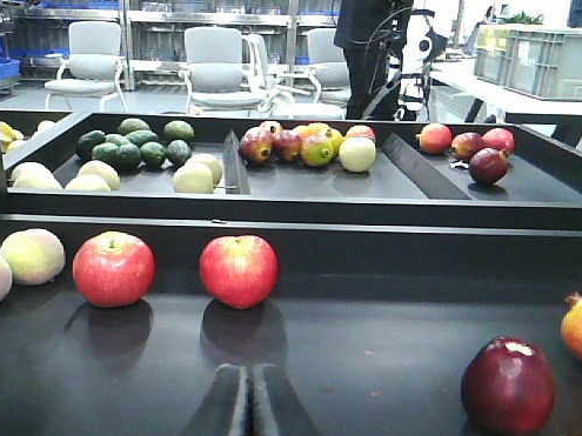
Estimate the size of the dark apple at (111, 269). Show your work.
Physical size ≈ 9.8 cm
Edge pixels: (72, 269), (154, 269)
Size in the image = 154 − 72 = 82 px
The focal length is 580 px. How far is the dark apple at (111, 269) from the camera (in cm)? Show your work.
Depth = focal length × physical size / size in the image = 580 × 9.8 / 82 = 69.3 cm
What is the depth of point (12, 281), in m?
0.770
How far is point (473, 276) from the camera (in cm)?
84.5
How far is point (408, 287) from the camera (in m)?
0.814
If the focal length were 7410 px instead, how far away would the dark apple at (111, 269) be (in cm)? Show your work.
Depth = focal length × physical size / size in the image = 7410 × 9.8 / 82 = 885.6 cm
